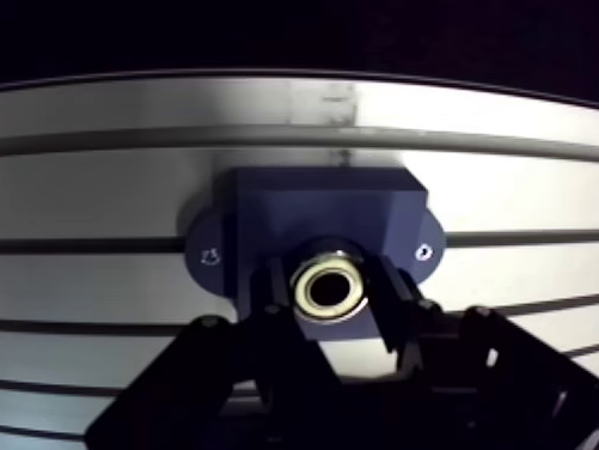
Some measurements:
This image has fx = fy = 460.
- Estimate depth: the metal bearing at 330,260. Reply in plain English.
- The camera sees the metal bearing at 330,260 at a depth of 174 mm.
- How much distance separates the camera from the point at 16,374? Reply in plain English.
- From where the picture was taken, the point at 16,374 is about 223 mm away.
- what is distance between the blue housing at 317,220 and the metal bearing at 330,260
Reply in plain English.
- distance from the blue housing at 317,220 to the metal bearing at 330,260 is roughly 16 mm
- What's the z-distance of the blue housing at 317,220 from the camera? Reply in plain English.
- The camera is separated from the blue housing at 317,220 by 177 mm.
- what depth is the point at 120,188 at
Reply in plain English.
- In camera coordinates, the point at 120,188 has a depth of 182 mm.
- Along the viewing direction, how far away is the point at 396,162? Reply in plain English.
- Seen from the camera, the point at 396,162 lies at a depth of 195 mm.
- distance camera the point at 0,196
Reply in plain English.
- The estimated depth of the point at 0,196 from the camera is 174 mm.
